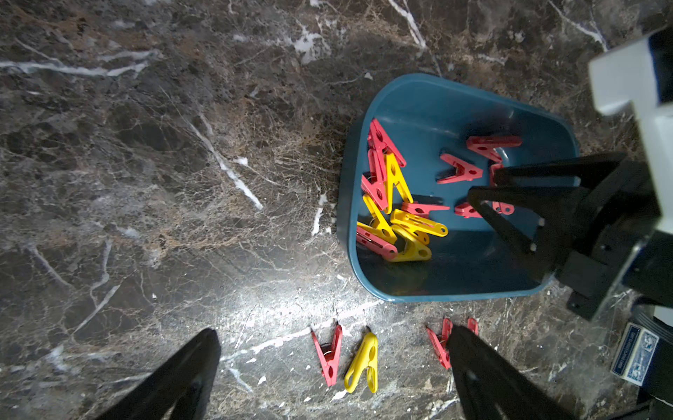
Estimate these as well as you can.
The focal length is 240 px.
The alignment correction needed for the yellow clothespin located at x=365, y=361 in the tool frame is 36 mm right and 158 mm down.
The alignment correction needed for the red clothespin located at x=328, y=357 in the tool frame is 3 mm left and 150 mm down.
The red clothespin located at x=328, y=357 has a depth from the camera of 238 mm.
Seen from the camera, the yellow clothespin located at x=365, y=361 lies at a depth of 244 mm.
